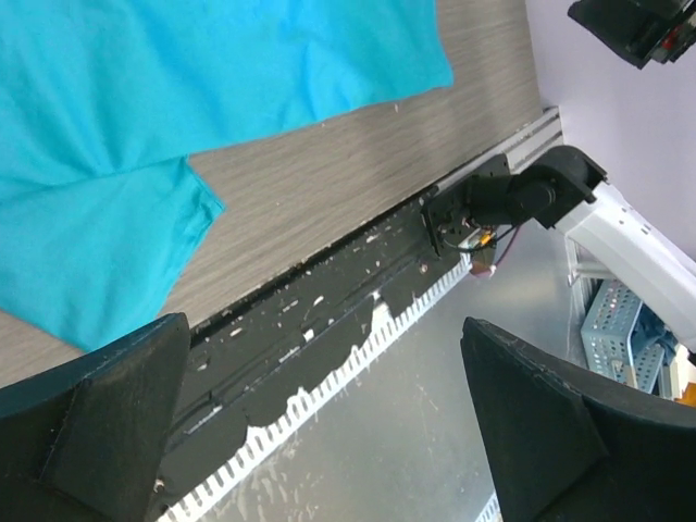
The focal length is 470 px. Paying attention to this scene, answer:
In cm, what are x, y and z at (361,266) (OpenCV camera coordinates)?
(1.4, 0.6, 48.7)

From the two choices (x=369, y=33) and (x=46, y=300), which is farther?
(x=369, y=33)

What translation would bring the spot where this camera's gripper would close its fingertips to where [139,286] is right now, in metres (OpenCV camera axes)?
(-0.138, -0.001, 0.176)

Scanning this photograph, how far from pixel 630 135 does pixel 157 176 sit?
0.718 metres

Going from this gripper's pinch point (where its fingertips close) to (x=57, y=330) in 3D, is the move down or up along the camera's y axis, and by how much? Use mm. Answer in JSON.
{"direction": "down", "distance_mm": 25}

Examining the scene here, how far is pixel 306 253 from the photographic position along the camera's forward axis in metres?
0.436

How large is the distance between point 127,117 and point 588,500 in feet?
1.086

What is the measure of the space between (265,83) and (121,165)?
14.3 centimetres

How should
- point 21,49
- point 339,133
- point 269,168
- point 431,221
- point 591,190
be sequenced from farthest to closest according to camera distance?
point 431,221
point 591,190
point 339,133
point 269,168
point 21,49

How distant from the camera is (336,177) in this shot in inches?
17.99

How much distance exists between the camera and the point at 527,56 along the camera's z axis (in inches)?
28.12

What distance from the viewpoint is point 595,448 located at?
7.4 cm

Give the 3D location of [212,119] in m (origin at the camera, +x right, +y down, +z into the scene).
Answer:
(-0.103, -0.108, 0.354)

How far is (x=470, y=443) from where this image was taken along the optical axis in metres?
0.653

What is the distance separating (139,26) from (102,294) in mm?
185

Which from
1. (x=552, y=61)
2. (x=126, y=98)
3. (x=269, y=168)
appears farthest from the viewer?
(x=552, y=61)

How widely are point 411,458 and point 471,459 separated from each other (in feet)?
0.464

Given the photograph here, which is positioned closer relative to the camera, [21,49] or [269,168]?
[21,49]

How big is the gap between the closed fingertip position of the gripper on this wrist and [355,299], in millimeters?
336

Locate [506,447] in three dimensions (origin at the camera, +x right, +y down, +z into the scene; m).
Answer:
(0.037, 0.044, 0.111)

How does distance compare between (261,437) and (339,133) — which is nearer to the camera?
(261,437)

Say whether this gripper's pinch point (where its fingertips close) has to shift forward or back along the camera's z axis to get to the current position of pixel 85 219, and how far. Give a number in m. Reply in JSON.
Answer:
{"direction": "forward", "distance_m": 0.149}

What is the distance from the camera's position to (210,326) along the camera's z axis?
0.374 meters

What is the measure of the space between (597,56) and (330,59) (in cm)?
49.4

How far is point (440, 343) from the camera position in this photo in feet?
1.941

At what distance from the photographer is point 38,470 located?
7.0 cm

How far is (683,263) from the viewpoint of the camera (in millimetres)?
477
